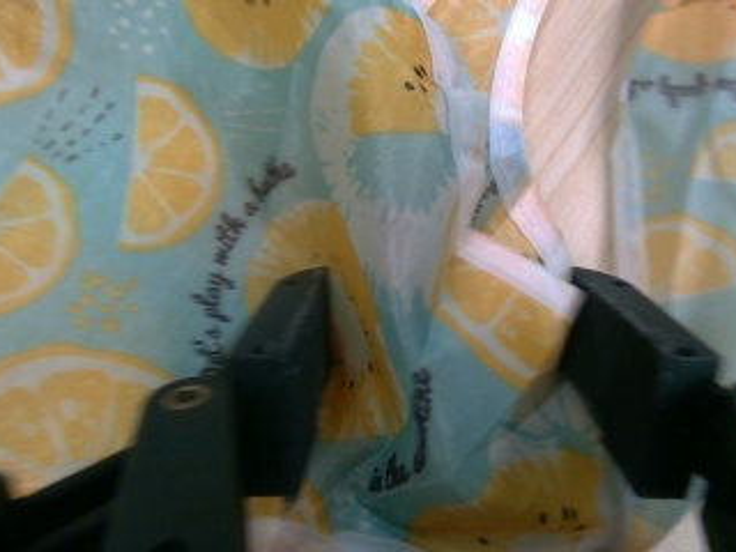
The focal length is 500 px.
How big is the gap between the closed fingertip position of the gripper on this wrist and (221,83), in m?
0.071

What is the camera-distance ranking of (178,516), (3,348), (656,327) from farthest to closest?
(3,348)
(656,327)
(178,516)

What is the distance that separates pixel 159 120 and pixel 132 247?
0.092ft

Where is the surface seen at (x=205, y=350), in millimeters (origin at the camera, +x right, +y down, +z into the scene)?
(-33, 15, 105)

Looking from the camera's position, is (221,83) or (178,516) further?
(221,83)

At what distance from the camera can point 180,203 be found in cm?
10.9

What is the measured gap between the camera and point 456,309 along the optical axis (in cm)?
9.0

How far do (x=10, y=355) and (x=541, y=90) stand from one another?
12.6 centimetres

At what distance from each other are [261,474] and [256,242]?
0.051 meters

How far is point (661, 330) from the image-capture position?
2.93 inches

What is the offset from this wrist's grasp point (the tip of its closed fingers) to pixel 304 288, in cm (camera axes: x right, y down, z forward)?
(-2.9, -0.5, -2.1)

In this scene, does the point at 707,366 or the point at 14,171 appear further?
the point at 14,171

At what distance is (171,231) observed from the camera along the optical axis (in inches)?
4.25

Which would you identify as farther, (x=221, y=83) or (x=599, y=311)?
(x=221, y=83)

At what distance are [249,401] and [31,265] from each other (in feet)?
0.204

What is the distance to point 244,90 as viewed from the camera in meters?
0.112

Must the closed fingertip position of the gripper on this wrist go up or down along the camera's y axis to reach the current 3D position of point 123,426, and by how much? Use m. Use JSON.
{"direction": "down", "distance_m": 0.022}

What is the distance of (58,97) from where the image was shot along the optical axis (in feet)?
0.361

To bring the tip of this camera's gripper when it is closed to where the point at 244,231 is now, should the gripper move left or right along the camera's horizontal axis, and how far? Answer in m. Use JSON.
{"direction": "left", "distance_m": 0.044}

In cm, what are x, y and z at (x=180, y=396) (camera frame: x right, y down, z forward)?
(-2.5, 1.6, 6.9)

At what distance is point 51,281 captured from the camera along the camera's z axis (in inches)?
4.10

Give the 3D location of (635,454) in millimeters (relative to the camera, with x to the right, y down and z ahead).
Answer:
(42, 28, 75)

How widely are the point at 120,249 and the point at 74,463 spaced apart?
0.138 feet

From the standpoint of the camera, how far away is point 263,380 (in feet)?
0.236

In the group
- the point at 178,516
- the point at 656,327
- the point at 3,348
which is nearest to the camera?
the point at 178,516

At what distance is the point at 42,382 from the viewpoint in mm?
101
